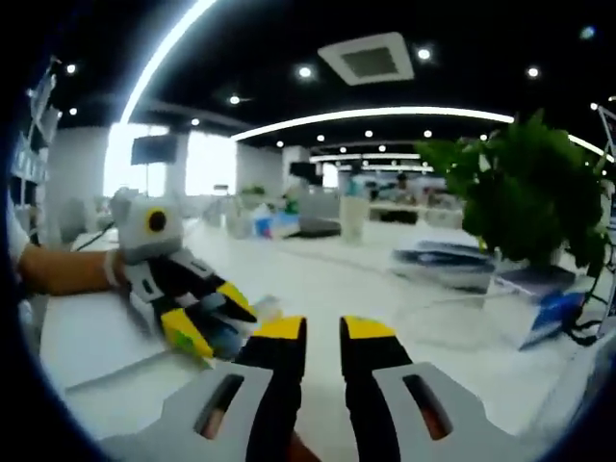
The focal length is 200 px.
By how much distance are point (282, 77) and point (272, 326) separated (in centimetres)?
357.8

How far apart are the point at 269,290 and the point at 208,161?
5.091 m

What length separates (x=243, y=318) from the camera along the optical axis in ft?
0.531

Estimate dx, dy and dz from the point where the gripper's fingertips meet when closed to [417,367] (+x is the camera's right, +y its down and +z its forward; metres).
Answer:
(0.025, -0.003, -0.073)

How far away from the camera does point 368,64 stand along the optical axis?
73.65 inches

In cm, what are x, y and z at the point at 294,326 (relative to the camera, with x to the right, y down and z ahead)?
(-1.3, 5.3, 9.5)

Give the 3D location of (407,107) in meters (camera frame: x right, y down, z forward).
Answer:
(1.656, -2.186, 3.125)

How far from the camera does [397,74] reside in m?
1.983

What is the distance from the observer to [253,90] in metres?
3.034

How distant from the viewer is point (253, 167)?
5.446 m

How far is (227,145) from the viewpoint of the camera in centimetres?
476.8

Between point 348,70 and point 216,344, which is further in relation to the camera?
point 348,70

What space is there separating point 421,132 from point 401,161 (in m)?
0.977

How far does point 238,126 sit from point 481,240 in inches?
201.56

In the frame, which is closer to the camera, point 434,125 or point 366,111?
point 366,111

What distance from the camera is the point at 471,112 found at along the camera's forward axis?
261.4 cm

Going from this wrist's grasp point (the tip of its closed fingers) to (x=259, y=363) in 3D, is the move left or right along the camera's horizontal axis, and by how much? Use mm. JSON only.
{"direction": "left", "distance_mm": 35}

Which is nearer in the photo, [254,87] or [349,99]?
[254,87]

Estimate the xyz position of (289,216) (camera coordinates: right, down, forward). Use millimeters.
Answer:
(-96, -26, 656)

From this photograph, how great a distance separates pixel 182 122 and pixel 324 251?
16.544ft

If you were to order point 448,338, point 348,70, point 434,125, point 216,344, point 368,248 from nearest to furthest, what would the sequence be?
point 216,344, point 448,338, point 368,248, point 348,70, point 434,125

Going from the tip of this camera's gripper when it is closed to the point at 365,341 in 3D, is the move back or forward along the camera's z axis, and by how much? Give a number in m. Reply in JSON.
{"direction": "back", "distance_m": 0.048}

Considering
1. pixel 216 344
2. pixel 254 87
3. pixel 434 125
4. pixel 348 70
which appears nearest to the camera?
pixel 216 344

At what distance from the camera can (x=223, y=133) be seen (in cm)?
458.0

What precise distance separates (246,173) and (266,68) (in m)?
3.269

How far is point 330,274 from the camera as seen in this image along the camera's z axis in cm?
33.6

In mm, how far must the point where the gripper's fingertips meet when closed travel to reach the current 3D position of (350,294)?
147
